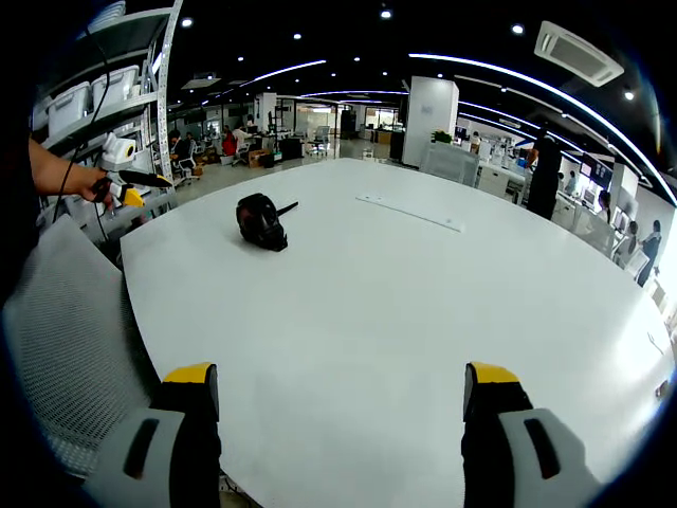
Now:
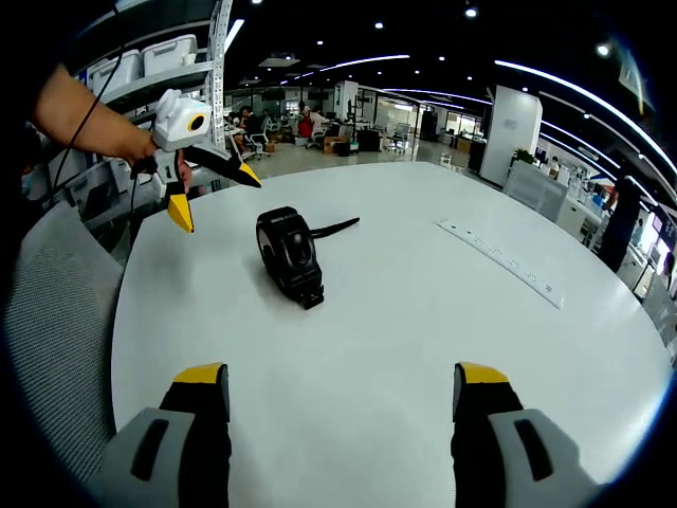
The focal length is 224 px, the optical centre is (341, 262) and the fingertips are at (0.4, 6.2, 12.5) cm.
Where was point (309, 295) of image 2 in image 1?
[278, 243]
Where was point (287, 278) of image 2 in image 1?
[263, 233]
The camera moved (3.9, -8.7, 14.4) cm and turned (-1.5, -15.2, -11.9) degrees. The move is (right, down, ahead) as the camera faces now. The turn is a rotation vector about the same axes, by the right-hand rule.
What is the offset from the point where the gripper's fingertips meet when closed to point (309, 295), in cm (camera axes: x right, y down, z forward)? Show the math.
Match in image 1: (278, 243)
Lens distortion: small
Corrected for the turn = (278, 243) rotated by (1.5, 15.2, 11.9) degrees = (344, 232)
Shift in y = 232 - 295 = -63 px
Pixels from centre = 232 - 262 = -30 px
Depth = (focal length · move down - pixels from centre · move ahead) / shift = (224 · (-8.7) - (-30) · 14.4) / (-63) = (-1948.8 - (-432)) / (-63) = -1516.8 / (-63) = 24.1 cm
Right of the camera ≈ -3.6 cm
Down from the camera ≈ 3.5 cm
From the fingertips = (right, down, depth) - fingertips = (-3.6, 3.5, 24.1) - (0.4, 6.2, 12.5) = (-4.0, -2.7, 11.6) cm
Between the fingers? no
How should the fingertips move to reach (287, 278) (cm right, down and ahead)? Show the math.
Match in image 1: (263, 233)
Lens distortion: small
Corrected for the turn = (263, 233) rotated by (1.5, 15.2, 11.9) degrees = (333, 220)
Shift in y = 220 - 278 = -58 px
Pixels from centre = 220 - 262 = -42 px
Depth = (focal length · move down - pixels from centre · move ahead) / shift = (224 · (-8.7) - (-42) · 14.4) / (-58) = (-1948.8 - (-604.8)) / (-58) = -1344 / (-58) = 23.2 cm
Right of the camera ≈ -5.8 cm
Down from the camera ≈ 1.7 cm
From the fingertips = (right, down, depth) - fingertips = (-5.8, 1.7, 23.2) - (0.4, 6.2, 12.5) = (-6.2, -4.5, 10.7) cm
Between the fingers? no
